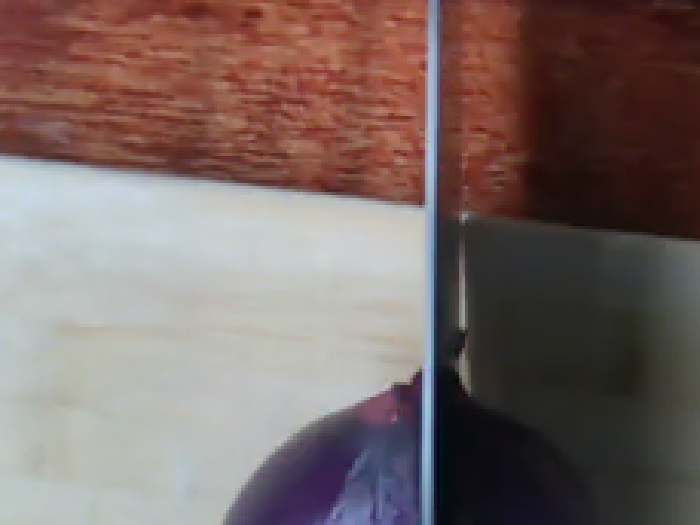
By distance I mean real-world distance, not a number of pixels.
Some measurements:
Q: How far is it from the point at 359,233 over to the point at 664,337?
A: 79 mm.
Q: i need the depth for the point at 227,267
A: 343 mm.
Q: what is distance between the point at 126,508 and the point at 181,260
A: 64 mm.
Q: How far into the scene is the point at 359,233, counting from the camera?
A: 339 mm.
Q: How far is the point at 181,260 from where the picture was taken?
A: 344 mm.
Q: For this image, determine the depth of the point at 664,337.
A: 332 mm.
